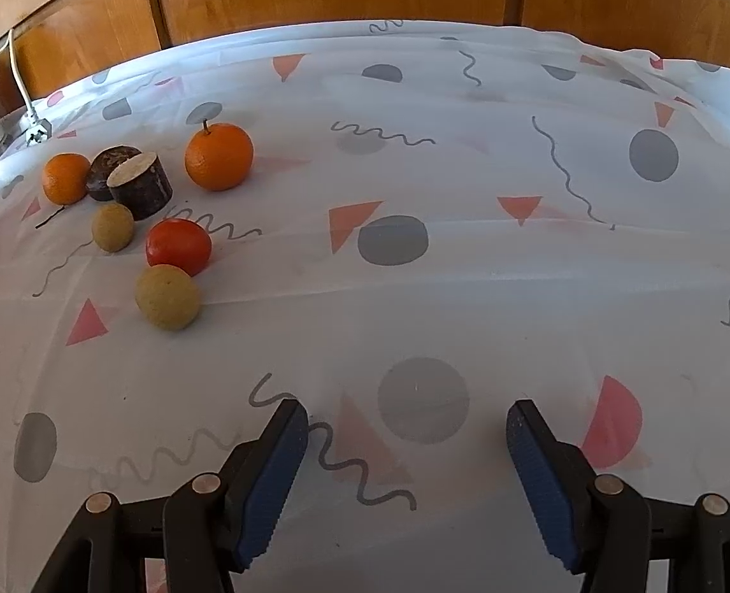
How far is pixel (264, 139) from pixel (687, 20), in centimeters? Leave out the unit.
49.0
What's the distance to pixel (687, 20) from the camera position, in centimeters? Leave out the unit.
25.3
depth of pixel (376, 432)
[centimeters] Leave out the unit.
12.1
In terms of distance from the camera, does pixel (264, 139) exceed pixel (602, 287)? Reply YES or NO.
YES
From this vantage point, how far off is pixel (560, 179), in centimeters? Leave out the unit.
19.5
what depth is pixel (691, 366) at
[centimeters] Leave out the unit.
11.9
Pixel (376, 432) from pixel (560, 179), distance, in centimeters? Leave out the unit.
17.0
